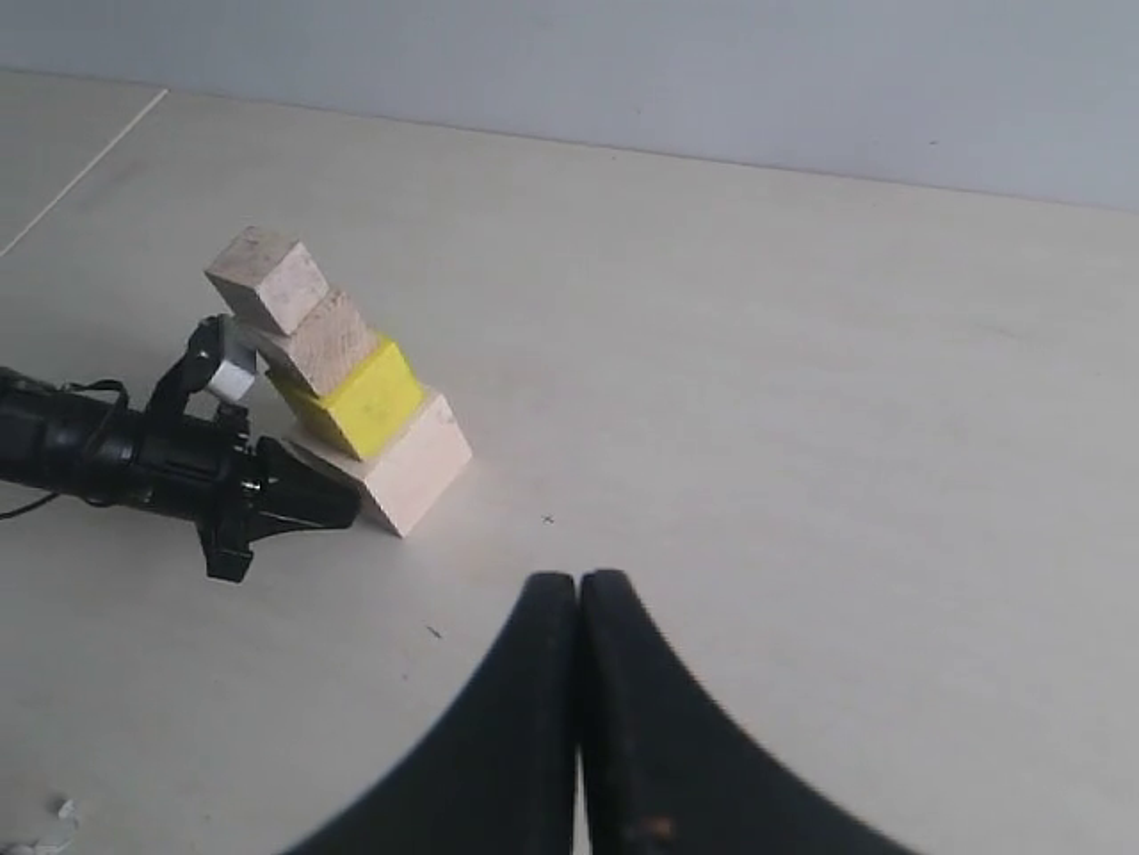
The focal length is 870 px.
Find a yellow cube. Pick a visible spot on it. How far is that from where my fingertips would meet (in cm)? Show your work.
Where the fingertips would meet: pixel (578, 639), depth: about 12.0 cm
Yellow cube: pixel (365, 410), depth: about 55.0 cm
Forward = object depth - fingertip depth = 55.0 - 12.0 = 43.0 cm
Right of the fingertips: about -12.8 cm
Down from the fingertips: about -2.2 cm
Total distance = sqrt(forward^2 + right^2 + down^2) = sqrt(43.0^2 + (-12.8)^2 + (-2.2)^2) = 44.9 cm
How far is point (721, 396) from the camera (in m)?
0.644
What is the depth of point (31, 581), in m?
0.660
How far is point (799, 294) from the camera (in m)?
0.687
